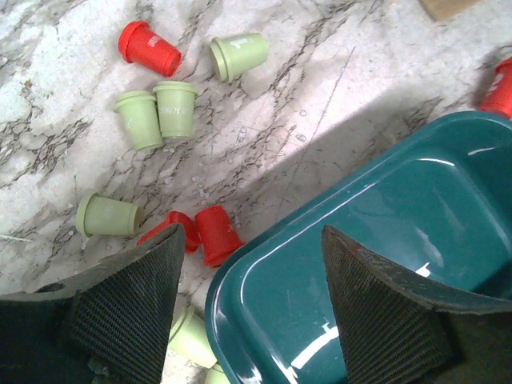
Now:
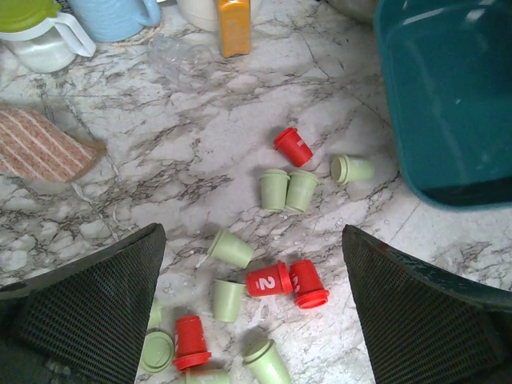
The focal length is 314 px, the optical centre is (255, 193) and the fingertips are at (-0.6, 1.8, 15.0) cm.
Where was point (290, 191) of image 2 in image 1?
[161, 115]
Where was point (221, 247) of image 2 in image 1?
[88, 221]
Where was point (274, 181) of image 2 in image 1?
[134, 109]
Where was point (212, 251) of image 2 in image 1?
[80, 228]
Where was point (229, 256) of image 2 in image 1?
[104, 227]
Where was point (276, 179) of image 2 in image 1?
[136, 106]
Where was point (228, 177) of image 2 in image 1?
[84, 121]
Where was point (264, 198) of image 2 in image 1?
[130, 135]
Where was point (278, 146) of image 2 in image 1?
[127, 56]
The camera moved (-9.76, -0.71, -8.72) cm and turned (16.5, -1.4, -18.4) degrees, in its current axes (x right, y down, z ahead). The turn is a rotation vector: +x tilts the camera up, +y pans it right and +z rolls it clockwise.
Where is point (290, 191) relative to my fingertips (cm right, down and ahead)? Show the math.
Same point in image 1: (161, 115)
Lens distortion: small
Without the rotation = (161, 115) rotated by (-16.5, 1.4, 18.4) degrees = (187, 183)
Shift in x = 187 − 290 = -103 px
Pixels from centre = 187 − 255 = -68 px
Depth = (focal length × move right − pixels from centre × move ahead) ÷ shift = (314 × (-9.76) − (-68) × (-8.72)) ÷ (-103) = (-3064.64 − 592.96) ÷ (-103) = -3657.6 ÷ (-103) = 35.5 cm
Right of the camera = (x − centre x) × depth ÷ focal length = (290 − 255) × 35.5 ÷ 314 = 4.0 cm
Down from the camera = (y − centre y) × depth ÷ focal length = (191 − 193) × 35.5 ÷ 314 = -0.2 cm
From the fingertips = (right, down, depth) − fingertips = (4.0, -0.2, 35.5) − (-0.6, 1.8, 15.0) = (4.6, -2.0, 20.5) cm
Between the fingers? no
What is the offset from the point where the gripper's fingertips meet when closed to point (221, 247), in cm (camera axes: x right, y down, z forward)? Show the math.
Same point in image 1: (88, 221)
Lens distortion: small
Without the rotation = (88, 221) rotated by (-16.5, 1.4, 18.4) degrees = (76, 258)
Shift in x = 76 − 221 = -145 px
Pixels from centre = 76 − 255 = -179 px
Depth = (focal length × move right − pixels from centre × move ahead) ÷ shift = (314 × (-9.76) − (-179) × (-8.72)) ÷ (-145) = (-3064.64 − 1560.88) ÷ (-145) = -4625.52 ÷ (-145) = 31.9 cm
Right of the camera = (x − centre x) × depth ÷ focal length = (221 − 255) × 31.9 ÷ 314 = -3.5 cm
Down from the camera = (y − centre y) × depth ÷ focal length = (247 − 193) × 31.9 ÷ 314 = 5.5 cm
From the fingertips = (right, down, depth) − fingertips = (-3.5, 5.5, 31.9) − (-0.6, 1.8, 15.0) = (-2.9, 3.7, 16.9) cm
Between the fingers? no
